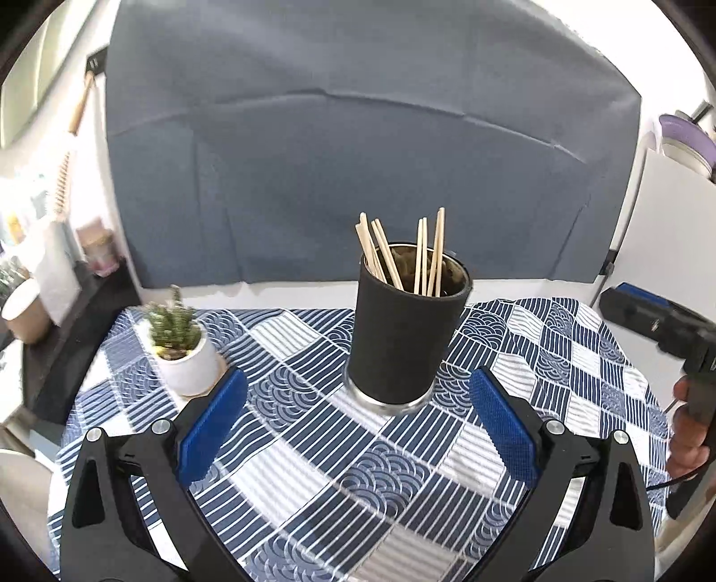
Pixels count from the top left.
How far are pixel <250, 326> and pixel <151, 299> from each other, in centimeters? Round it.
About 27 cm
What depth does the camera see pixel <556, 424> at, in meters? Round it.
About 0.06 m
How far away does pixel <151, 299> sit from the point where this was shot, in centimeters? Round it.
About 44 cm
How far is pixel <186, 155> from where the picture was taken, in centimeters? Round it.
About 31 cm
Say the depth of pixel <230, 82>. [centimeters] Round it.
About 26 cm
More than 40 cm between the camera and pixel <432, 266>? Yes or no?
No
